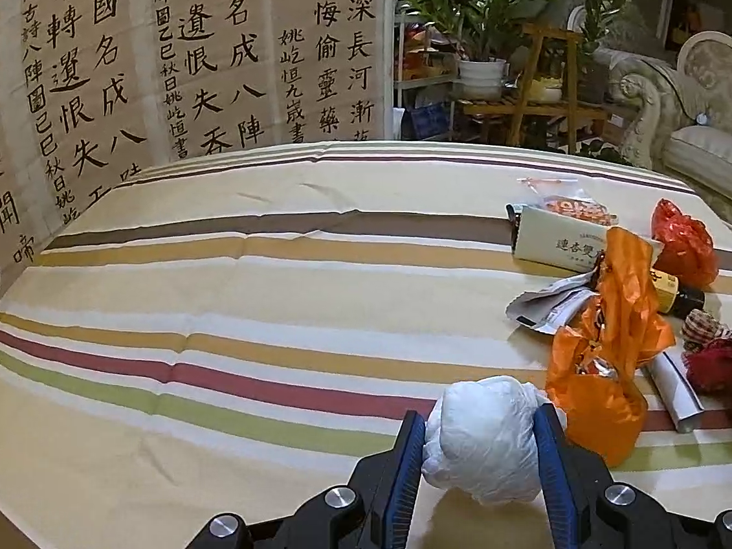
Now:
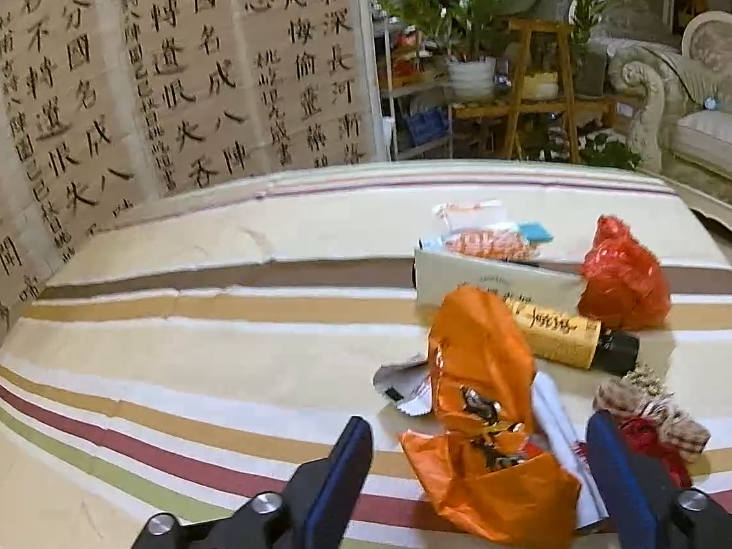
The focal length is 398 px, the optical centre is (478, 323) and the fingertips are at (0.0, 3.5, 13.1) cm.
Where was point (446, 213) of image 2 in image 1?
[532, 183]
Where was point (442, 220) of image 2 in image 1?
[530, 189]
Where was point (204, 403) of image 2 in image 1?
[305, 333]
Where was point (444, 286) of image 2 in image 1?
[546, 241]
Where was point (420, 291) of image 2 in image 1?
[517, 246]
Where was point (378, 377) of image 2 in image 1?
[511, 306]
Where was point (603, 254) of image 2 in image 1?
[675, 225]
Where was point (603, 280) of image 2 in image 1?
[678, 244]
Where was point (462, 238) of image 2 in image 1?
[558, 203]
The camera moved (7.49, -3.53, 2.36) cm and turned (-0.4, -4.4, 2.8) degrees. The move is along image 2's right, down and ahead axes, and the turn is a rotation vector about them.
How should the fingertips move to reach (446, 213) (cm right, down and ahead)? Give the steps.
In image 1: (532, 183)
Lens distortion: small
Corrected for the turn = (532, 183) rotated by (0.4, 4.4, -2.8) degrees = (557, 175)
Parallax in x = 557 - 446 = 111 px
Pixels from centre = 557 - 478 = 79 px
Depth = (focal length · move right - pixels from centre · move ahead) / parallax = (398 · 7.49 - 79 · 2.36) / 111 = (2981.02 - 186.44) / 111 = 2794.58 / 111 = 25.2 cm
Right of the camera ≈ -2.1 cm
Down from the camera ≈ -7.1 cm
Offset = (right, down, depth) - fingertips = (-2.1, -7.1, 25.2) - (0.0, 3.5, 13.1) = (-2.1, -10.6, 12.1) cm
If I closed now, would that point be between the fingertips? no
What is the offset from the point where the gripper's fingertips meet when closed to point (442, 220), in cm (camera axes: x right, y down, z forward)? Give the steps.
In image 1: (530, 189)
Lens distortion: small
Corrected for the turn = (530, 189) rotated by (0.4, 4.4, -2.8) degrees = (555, 181)
Parallax in x = 555 - 442 = 113 px
Pixels from centre = 555 - 478 = 77 px
Depth = (focal length · move right - pixels from centre · move ahead) / parallax = (398 · 7.49 - 77 · 2.36) / 113 = (2981.02 - 181.72) / 113 = 2799.3 / 113 = 24.8 cm
Right of the camera ≈ -2.3 cm
Down from the camera ≈ -6.6 cm
Offset = (right, down, depth) - fingertips = (-2.3, -6.6, 24.8) - (0.0, 3.5, 13.1) = (-2.3, -10.1, 11.7) cm
If I closed now, would that point be between the fingertips? no
